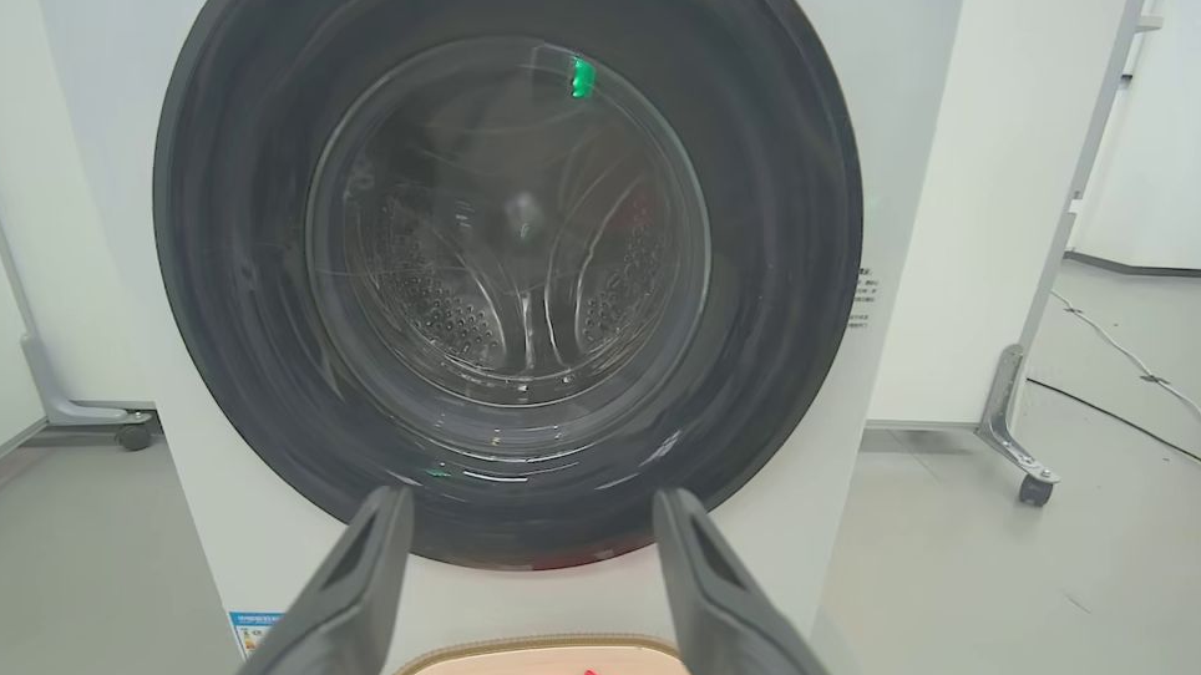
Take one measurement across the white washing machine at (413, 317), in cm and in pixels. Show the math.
Real span ≈ 55.1 cm
Endpoints: (141, 317), (886, 317)
Apparent span = 886 - 141 = 745 px
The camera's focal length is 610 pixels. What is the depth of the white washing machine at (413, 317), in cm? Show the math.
Distance = focal length * real span / apparent span = 610 * 55.1 / 745 = 45.1 cm
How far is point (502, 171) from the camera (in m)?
0.440
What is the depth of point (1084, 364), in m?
1.597
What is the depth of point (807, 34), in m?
0.332
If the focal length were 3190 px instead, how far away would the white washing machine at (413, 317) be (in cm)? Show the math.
Distance = focal length * real span / apparent span = 3190 * 55.1 / 745 = 235.9 cm
